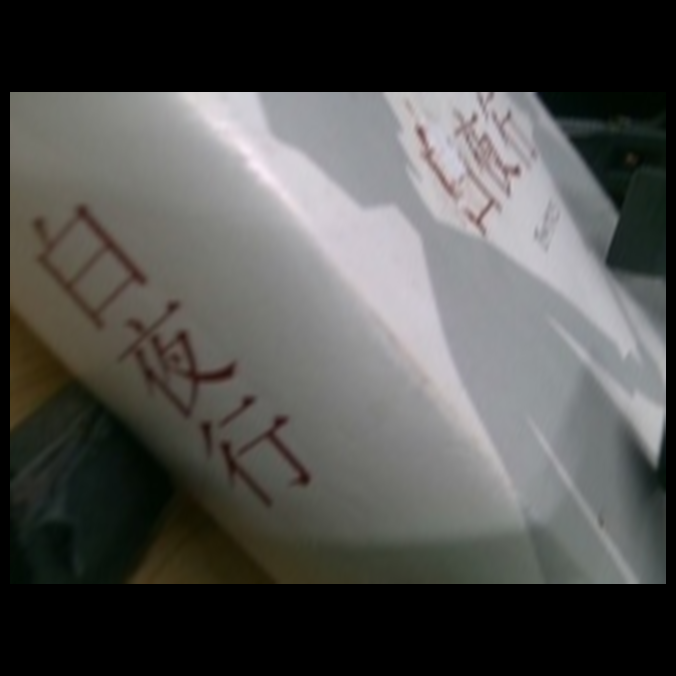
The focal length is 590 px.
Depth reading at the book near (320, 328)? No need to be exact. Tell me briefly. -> Close to 58 millimeters.
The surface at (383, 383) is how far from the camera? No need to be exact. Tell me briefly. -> About 60 millimeters from the camera.
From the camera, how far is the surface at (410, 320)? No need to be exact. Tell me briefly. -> Roughly 63 millimeters from the viewpoint.
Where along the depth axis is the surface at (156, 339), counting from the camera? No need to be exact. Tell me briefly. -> Estimated at 61 millimeters.
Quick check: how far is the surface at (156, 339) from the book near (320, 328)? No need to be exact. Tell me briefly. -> Somewhere around 17 millimeters.
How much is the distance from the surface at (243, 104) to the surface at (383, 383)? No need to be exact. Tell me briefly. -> It comes to 31 millimeters.
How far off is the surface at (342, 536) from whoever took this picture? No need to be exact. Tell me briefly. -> Depth: 64 millimeters.
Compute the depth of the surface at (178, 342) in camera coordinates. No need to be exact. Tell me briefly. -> It's 60 millimeters away.
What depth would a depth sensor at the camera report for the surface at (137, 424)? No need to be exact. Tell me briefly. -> Depth: 68 millimeters.
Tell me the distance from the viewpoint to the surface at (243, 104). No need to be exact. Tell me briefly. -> That's 59 millimeters.
